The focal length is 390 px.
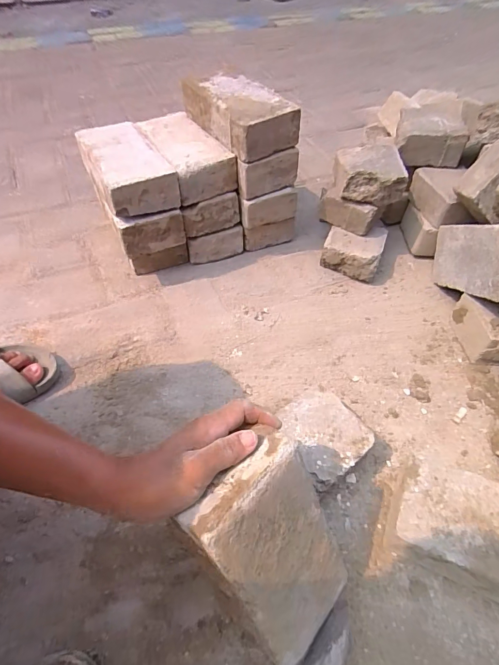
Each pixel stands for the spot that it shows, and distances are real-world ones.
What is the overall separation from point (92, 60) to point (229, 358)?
4.023 feet

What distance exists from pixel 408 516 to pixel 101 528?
13.79 inches

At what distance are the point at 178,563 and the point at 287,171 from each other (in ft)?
1.95

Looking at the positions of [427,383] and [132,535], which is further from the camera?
[427,383]

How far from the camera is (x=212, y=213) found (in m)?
0.66

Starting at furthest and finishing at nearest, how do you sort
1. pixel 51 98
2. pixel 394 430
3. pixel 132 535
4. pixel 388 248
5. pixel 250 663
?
pixel 51 98, pixel 388 248, pixel 394 430, pixel 132 535, pixel 250 663

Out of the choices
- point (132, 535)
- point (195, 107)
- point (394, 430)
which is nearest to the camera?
point (132, 535)

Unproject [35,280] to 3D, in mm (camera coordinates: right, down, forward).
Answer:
(-386, -94, 695)

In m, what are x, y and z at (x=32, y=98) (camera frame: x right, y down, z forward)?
(-0.622, -0.672, 1.107)

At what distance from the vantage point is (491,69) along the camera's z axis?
132.7cm

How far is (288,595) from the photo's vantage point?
0.33m

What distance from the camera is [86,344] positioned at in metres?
0.62

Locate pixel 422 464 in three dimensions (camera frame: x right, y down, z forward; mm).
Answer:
(204, 156, 456)

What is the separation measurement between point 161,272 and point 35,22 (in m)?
1.59

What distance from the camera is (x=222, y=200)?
653 millimetres

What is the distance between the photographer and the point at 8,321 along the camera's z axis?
63.7 cm

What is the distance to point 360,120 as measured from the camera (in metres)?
1.08

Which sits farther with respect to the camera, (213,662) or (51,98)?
(51,98)

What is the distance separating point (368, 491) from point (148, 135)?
0.65m

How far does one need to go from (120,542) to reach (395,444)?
1.217 ft

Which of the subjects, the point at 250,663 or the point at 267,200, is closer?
the point at 250,663

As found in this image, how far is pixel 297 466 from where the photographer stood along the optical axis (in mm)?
321

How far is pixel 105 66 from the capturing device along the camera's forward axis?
123.6cm
